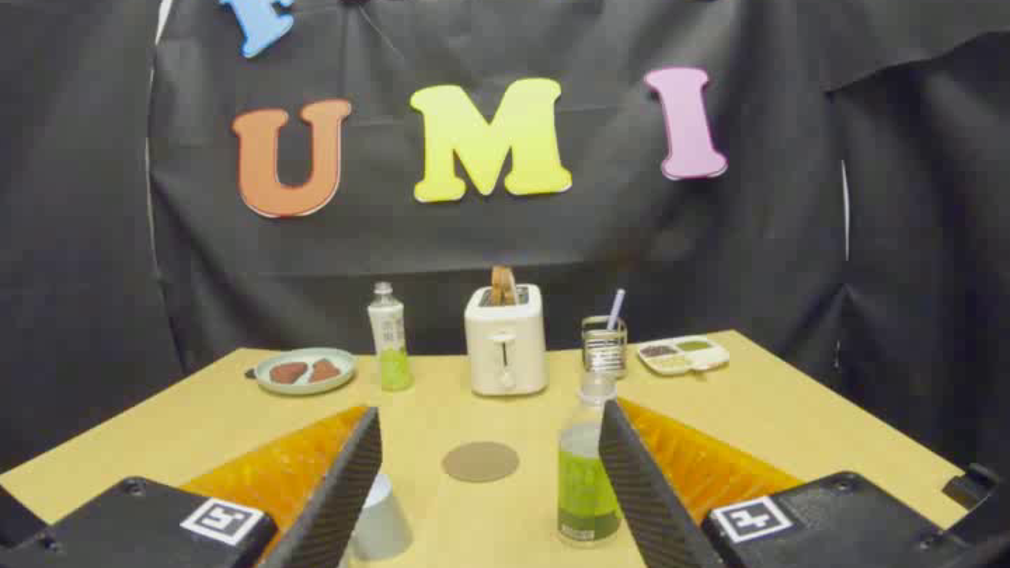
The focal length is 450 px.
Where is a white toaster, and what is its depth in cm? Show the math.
Position in the image: (504, 326)
Edges: (467, 343), (543, 337)
Span in pixels = √((543 − 467)² + (343 − 337)²) = 76 px
Real span ≈ 11.8 cm
Distance from the camera = focal length × real span ÷ span in pixels = 450 × 11.8 ÷ 76 = 69.9 cm
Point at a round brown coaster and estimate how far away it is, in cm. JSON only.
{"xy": [479, 463], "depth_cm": 46.8}
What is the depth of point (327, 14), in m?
1.01
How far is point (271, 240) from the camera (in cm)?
98.5
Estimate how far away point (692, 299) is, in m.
0.92
